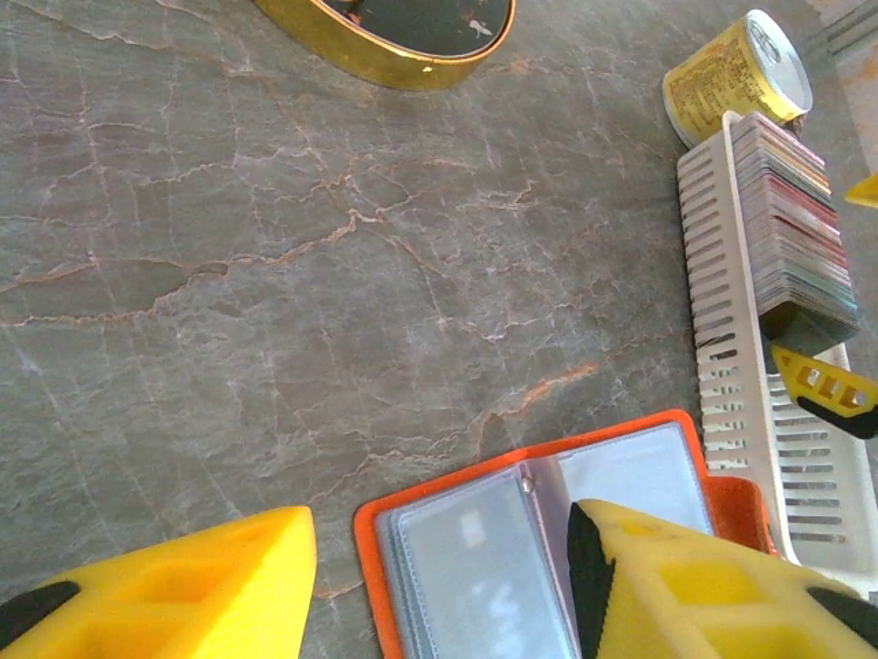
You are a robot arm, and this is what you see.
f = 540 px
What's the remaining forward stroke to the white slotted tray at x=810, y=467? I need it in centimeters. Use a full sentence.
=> Only counting the approach direction, the white slotted tray is forward of the fingertip plane by 18.7 cm.
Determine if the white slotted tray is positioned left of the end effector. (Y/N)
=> N
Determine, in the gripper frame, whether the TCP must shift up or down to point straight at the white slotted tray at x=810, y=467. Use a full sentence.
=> In the gripper's frame, pointing straight at the white slotted tray at x=810, y=467 requires the gripper to move down.
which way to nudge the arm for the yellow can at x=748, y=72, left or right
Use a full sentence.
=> The yellow can at x=748, y=72 is positioned to the gripper's right.
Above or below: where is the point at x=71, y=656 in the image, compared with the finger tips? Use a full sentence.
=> In the image, the point at x=71, y=656 is below the finger tips.
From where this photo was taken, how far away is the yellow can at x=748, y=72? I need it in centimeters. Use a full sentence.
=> The scene depth at the yellow can at x=748, y=72 is 33.3 cm.
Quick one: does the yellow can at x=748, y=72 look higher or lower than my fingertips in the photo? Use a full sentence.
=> In the photo, the yellow can at x=748, y=72 appears higher than the fingertips.
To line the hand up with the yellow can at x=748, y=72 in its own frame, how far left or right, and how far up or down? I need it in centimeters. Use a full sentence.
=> To center the yellow can at x=748, y=72 on the tool axis, the gripper moves 19.1 cm to the right and 7.2 cm up.
